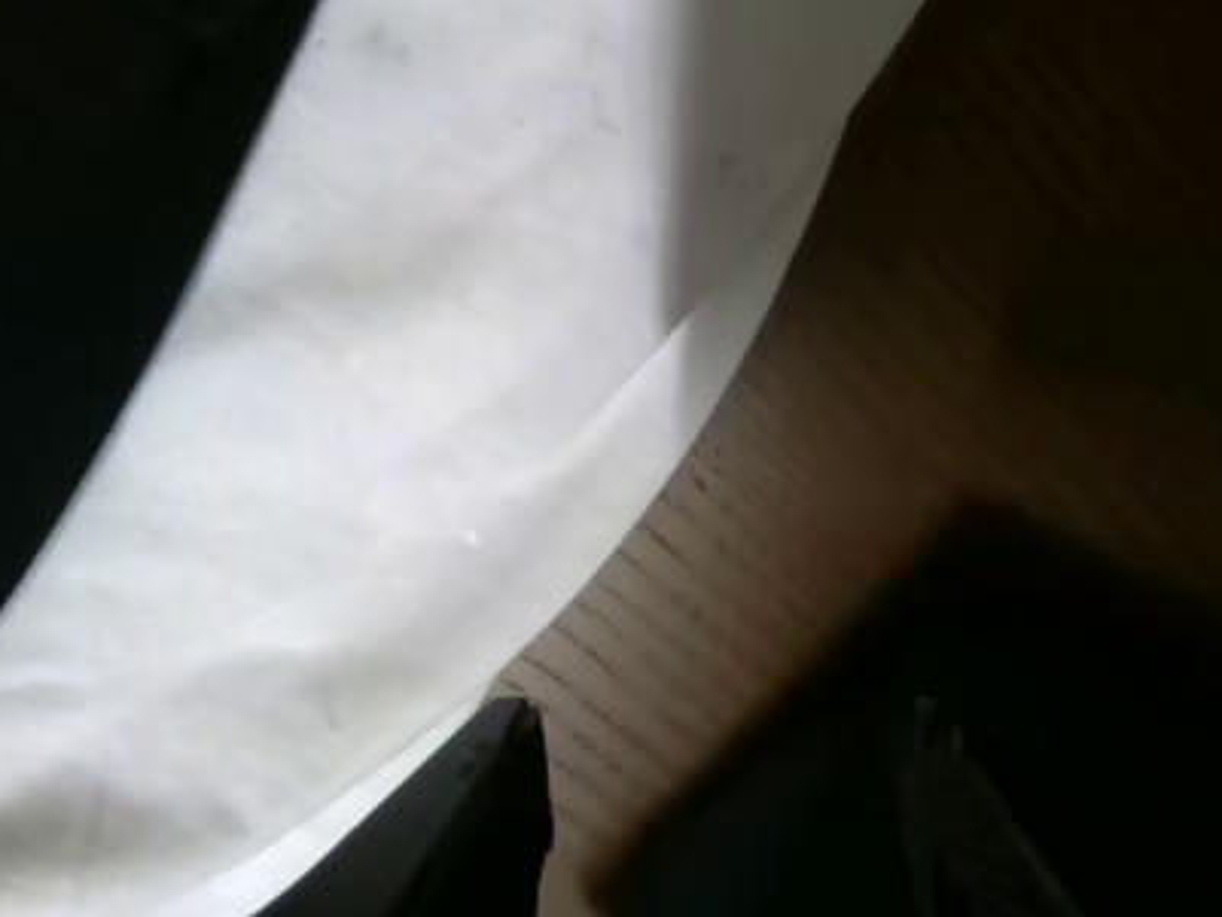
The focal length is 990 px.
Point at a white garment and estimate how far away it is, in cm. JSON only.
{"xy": [614, 13], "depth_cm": 10.9}
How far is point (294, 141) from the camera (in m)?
0.11
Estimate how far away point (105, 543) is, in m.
0.14
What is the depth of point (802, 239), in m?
0.12
